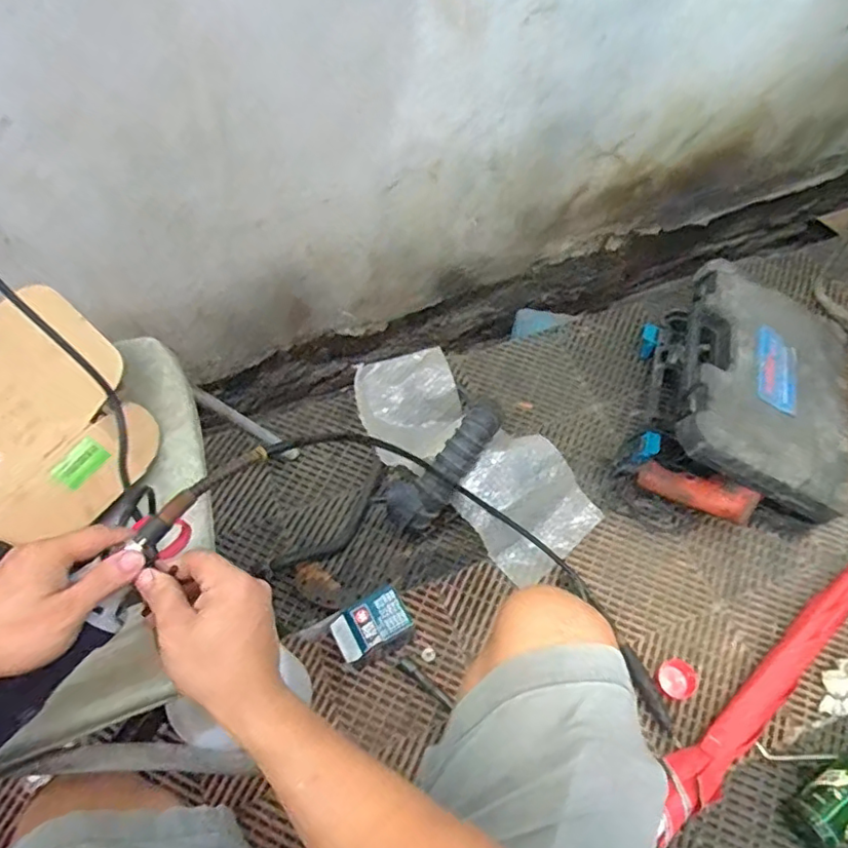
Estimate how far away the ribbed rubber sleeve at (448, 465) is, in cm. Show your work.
Opposite edges: (499, 416), (392, 524)
Actual size ≈ 22.8 cm
Apparent size = √((499 − 392)² + (524 − 416)²) = 152 px
Focal length ≈ 620 px
Depth = focal length × actual size / apparent size = 620 × 22.8 / 152 = 93.0 cm
